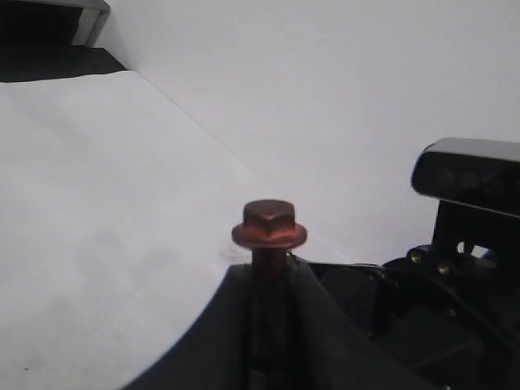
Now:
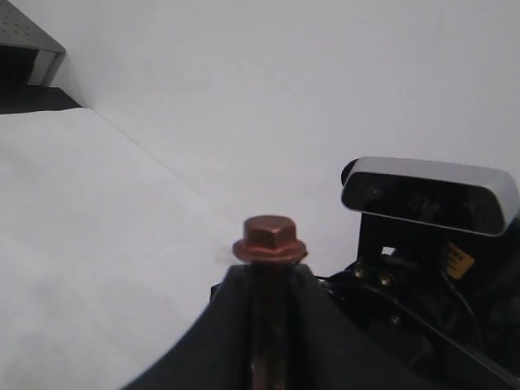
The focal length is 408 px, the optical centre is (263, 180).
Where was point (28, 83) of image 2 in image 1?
[72, 43]
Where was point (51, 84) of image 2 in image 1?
[95, 44]
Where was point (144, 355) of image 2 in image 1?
hidden
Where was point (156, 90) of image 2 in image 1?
[205, 53]
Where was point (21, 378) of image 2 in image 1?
[81, 369]
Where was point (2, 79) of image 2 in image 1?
[47, 40]
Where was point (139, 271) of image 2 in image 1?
[192, 250]
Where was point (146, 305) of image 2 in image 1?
[199, 287]
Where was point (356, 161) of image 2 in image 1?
moved
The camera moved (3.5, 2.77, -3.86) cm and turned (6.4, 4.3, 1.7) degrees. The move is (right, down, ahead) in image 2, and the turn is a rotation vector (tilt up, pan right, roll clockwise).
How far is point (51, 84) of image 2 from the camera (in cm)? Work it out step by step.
In image 1: (95, 44)
Lens distortion: small
Without the rotation = (95, 44) rotated by (-6.4, -4.3, -1.7) degrees = (60, 95)
Shift in y = 95 - 84 = 11 px
Pixels from centre = 95 - 180 = -85 px
Depth = (focal length * move down - pixels from centre * move ahead) / shift = (408 * 2.77 - (-85) * (-3.86)) / 11 = (1130.16 - 328.1) / 11 = 802.06 / 11 = 72.9 cm
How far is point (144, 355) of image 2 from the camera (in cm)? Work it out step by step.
In image 1: hidden, so can't triangulate
Depth ≈ 42.1 cm
